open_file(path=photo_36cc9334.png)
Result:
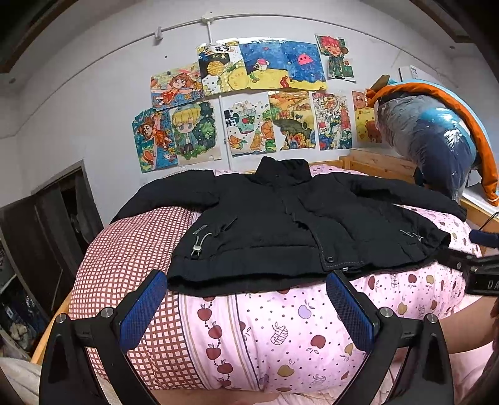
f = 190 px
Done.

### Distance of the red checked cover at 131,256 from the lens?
29.7 cm

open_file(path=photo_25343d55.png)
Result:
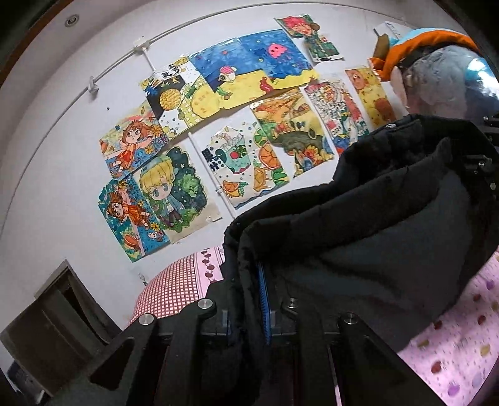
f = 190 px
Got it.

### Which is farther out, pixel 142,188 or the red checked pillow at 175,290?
Pixel 142,188

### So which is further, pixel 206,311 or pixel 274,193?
Pixel 274,193

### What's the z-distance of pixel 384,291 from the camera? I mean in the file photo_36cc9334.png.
19.0 cm

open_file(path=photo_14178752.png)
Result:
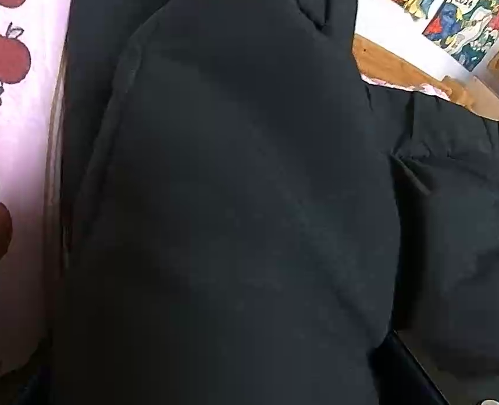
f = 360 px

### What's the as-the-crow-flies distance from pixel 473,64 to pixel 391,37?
31.1 cm

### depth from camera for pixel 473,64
72.4 cm

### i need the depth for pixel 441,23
60.1 cm

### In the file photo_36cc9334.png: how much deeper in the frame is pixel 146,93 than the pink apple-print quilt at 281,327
65.3 cm

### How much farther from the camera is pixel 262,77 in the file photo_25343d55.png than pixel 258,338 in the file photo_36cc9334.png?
47.4 cm

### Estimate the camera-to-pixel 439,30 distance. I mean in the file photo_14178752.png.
61.5 cm

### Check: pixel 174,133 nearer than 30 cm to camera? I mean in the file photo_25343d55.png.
No

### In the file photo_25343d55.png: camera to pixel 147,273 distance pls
79.3 cm

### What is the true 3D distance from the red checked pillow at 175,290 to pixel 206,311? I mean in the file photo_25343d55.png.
36.6 cm

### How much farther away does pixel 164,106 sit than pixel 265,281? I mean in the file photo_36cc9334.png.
66.1 cm

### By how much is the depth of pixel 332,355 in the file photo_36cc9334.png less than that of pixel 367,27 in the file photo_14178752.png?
41.2 cm

